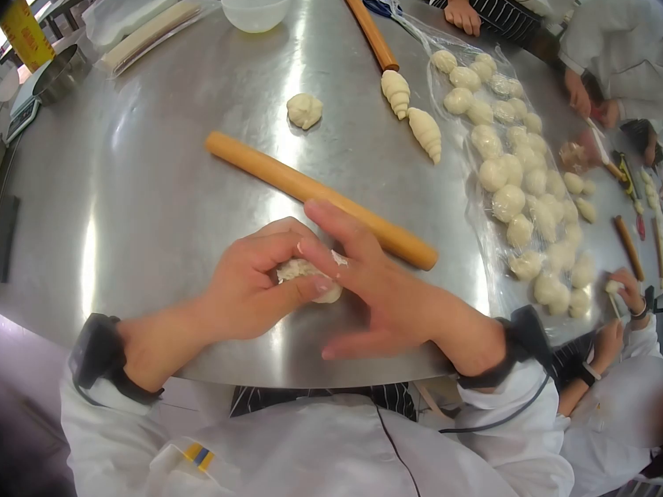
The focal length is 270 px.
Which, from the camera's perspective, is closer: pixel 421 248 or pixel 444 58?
pixel 421 248

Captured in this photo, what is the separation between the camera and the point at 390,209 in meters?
0.31

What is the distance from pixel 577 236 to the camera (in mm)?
329

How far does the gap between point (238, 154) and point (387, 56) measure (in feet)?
0.91

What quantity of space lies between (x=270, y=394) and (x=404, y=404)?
25.2 centimetres

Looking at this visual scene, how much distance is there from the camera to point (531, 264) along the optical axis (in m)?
0.31

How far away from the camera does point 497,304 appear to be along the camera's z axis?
0.32 m

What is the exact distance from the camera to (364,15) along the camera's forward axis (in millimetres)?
352

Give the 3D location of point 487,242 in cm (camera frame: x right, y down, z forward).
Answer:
(21.0, -0.8, 32.1)

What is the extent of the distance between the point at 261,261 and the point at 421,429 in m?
0.26

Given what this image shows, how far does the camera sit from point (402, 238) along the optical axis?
0.909ft

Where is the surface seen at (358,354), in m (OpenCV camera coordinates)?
(0.023, 0.089, 0.215)

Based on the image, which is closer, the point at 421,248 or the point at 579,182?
the point at 421,248

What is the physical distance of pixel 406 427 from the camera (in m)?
0.26

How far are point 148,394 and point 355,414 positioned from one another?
0.24m

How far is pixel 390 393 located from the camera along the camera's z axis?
1.419ft

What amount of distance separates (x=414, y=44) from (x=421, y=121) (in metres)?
0.22

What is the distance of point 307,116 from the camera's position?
0.981ft

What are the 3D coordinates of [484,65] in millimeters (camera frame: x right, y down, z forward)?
(289, -351, 364)

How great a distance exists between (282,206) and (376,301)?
151mm
